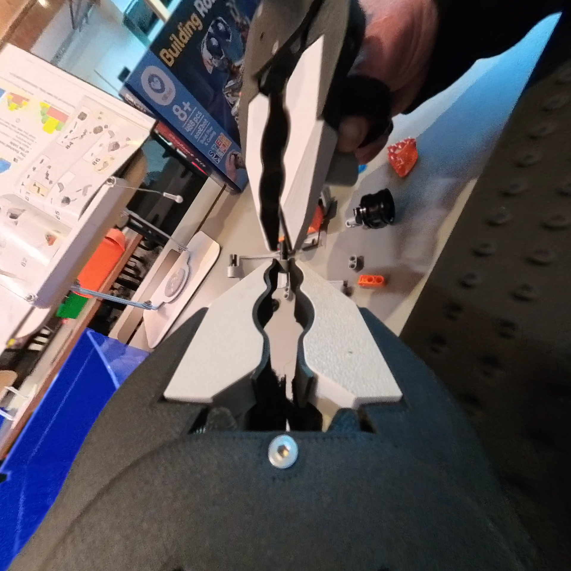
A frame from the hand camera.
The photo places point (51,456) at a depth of fourteen inches.
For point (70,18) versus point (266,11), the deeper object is point (70,18).
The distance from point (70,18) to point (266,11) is three hundred twelve inches.
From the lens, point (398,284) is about eight inches away.
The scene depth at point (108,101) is fourteen inches.
